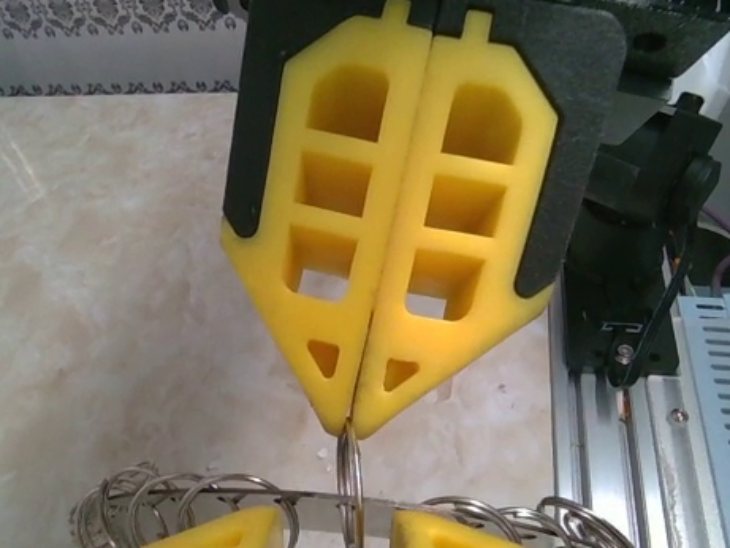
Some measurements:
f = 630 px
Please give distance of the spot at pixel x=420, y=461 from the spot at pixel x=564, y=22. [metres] Estimated: 0.336 metres.
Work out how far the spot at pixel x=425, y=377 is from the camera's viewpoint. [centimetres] About 9.9 centimetres from the camera.
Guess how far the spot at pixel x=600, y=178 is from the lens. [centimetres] 38.3 centimetres, roughly.
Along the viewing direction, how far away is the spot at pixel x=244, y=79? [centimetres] I'd estimate 9.3 centimetres.
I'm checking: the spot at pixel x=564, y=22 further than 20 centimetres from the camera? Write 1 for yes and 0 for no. 0
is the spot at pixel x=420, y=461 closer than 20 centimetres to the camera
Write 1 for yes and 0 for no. 0
